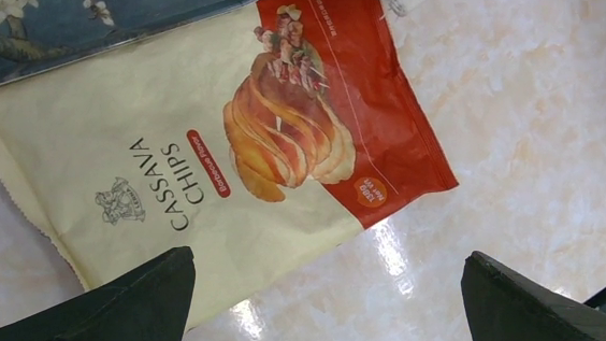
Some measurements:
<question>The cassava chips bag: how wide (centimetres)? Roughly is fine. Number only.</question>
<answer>18</answer>
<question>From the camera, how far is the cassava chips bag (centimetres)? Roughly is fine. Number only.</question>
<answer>32</answer>
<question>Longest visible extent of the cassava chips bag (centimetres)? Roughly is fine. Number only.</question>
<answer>28</answer>
